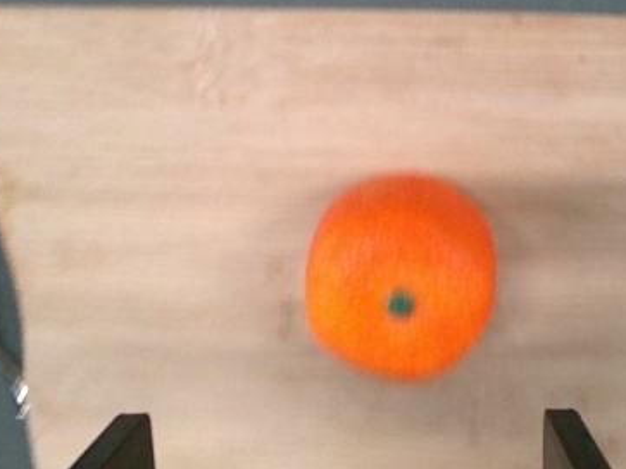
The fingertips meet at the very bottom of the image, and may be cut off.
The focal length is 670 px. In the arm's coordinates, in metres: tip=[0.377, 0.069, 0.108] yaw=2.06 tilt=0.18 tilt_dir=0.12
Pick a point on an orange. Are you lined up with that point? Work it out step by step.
Orange: at (400, 275)
Going straight down, the gripper lands at: (370, 358)
Offset right in the picture: about 0.010 m
Offset up in the picture: about 0.029 m
Picture right, in the arm's axes = (cos(yaw), sin(yaw)) = (cos(2.06), sin(2.06)) = (-0.470, 0.883)
Picture up, in the arm's axes = (-sin(yaw), cos(yaw)) = (-0.883, -0.470)
Move = offset right * picture right + offset up * picture up = 0.010 * (-0.470, 0.883) + 0.029 * (-0.883, -0.470) = (-0.030, -0.005) m
Goal = tip + move = (0.377, 0.069) + (-0.030, -0.005) = (0.347, 0.064) m
Distance to move = sqrt((-0.030)^2 + (-0.005)^2) = 0.030 m
Lined up (within 0.02 m)? 0.030 >= 0.02, so no
